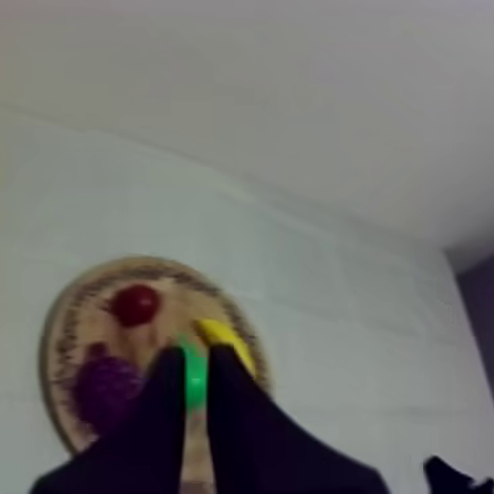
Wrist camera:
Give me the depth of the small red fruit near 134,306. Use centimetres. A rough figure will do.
About 61 cm.
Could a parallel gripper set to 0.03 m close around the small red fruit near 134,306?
No.
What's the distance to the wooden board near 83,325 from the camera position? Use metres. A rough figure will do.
About 0.59 m.
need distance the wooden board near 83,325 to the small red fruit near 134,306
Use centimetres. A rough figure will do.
About 7 cm.
